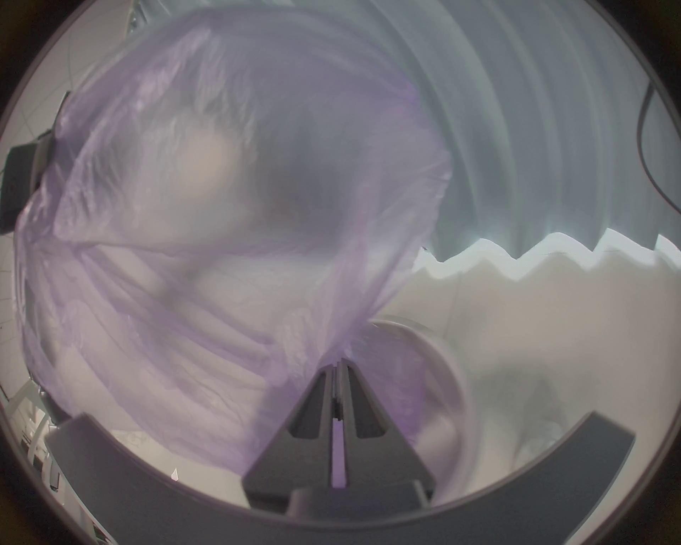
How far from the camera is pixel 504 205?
0.302 meters

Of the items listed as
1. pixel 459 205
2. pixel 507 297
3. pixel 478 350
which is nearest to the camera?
pixel 478 350

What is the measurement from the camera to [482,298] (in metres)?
0.368

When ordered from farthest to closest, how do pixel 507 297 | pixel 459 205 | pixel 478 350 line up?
pixel 459 205 > pixel 507 297 > pixel 478 350

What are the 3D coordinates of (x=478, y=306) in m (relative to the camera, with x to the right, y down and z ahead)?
(0.317, 0.076, 0.359)

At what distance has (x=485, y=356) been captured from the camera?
0.273 meters

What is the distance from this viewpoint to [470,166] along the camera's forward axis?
1.109 feet

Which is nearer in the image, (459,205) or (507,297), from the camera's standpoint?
(507,297)

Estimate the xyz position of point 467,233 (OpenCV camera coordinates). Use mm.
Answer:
(351, -109, 443)

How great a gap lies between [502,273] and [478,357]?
23.8 centimetres

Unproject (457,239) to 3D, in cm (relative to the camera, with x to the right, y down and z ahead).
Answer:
(32.0, -9.2, 44.9)

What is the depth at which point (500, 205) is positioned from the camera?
1.038ft

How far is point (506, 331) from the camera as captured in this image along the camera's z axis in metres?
0.278

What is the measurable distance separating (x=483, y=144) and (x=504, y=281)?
0.313 m

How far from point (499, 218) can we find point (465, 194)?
0.103 meters

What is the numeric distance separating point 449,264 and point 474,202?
7.66 inches

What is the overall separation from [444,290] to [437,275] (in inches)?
2.74

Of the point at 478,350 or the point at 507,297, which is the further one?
the point at 507,297

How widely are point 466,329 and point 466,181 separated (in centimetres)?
34.9

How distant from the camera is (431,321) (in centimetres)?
40.8

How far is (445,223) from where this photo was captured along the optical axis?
0.423 metres

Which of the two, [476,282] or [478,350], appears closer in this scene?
[478,350]

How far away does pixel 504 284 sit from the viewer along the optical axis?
1.158ft
